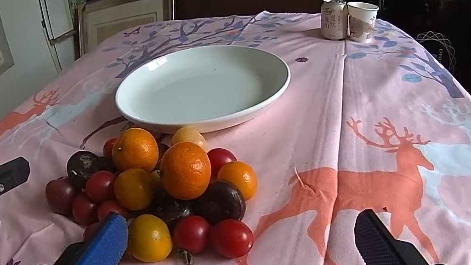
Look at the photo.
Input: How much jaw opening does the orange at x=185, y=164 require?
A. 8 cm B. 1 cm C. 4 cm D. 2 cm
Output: C.
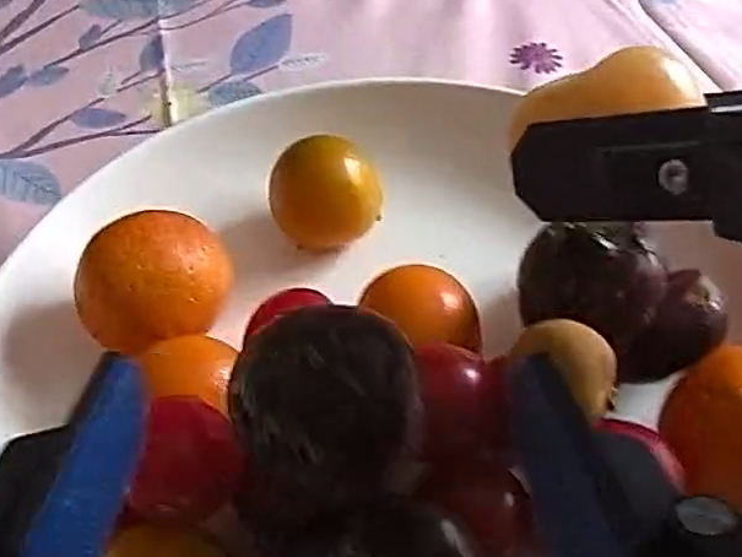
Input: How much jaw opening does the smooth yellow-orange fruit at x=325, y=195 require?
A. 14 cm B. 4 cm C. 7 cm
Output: B.
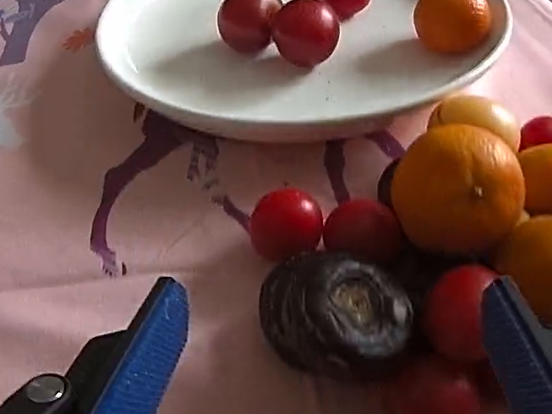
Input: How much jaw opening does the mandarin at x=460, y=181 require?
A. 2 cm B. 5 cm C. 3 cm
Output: B.
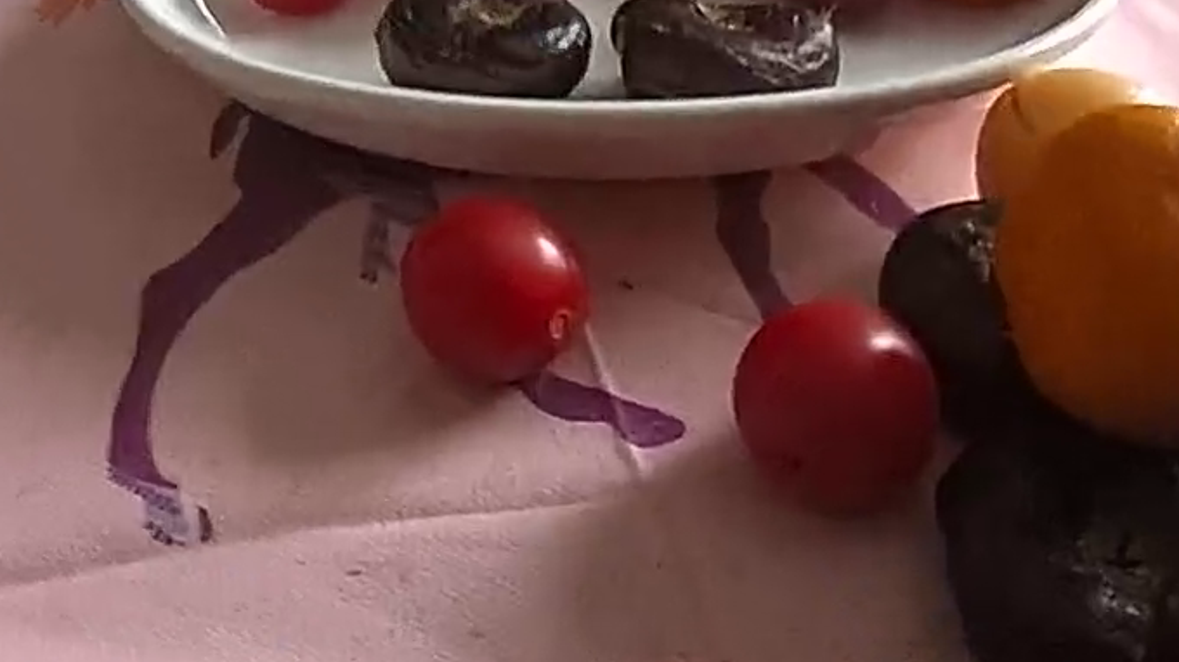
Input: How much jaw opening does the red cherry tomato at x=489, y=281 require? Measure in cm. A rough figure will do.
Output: 3 cm
